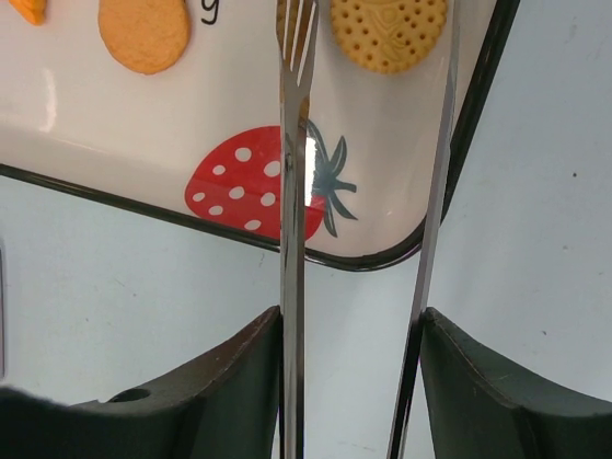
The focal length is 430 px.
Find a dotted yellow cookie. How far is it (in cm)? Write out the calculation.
Position in the image: (385, 35)
Opposite edges: (335, 36), (438, 36)
Size in the image = 438 − 335 = 103 px
Real size ≈ 4.4 cm
Distance from the camera = focal length × real size / size in the image = 430 × 4.4 / 103 = 18.4 cm
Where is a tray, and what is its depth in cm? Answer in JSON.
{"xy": [95, 130], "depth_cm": 21.5}
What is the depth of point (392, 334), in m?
0.246
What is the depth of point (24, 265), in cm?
25.3
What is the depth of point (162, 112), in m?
0.209
